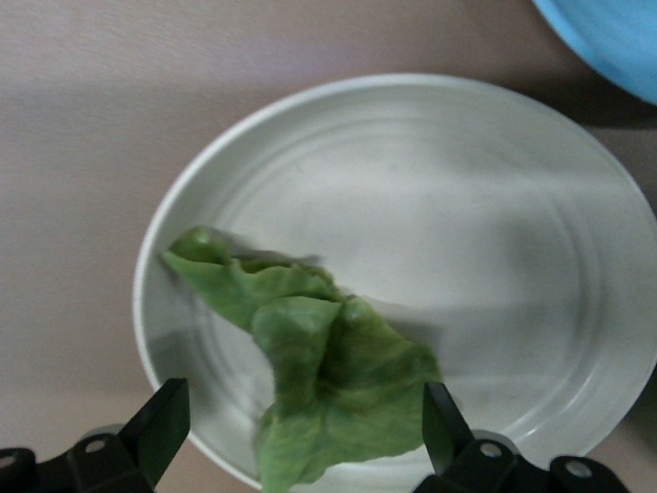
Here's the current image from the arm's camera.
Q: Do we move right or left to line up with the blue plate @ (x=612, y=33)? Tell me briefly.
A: Relative to the end effector, the blue plate @ (x=612, y=33) falls on the right.
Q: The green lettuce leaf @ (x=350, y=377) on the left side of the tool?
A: No.
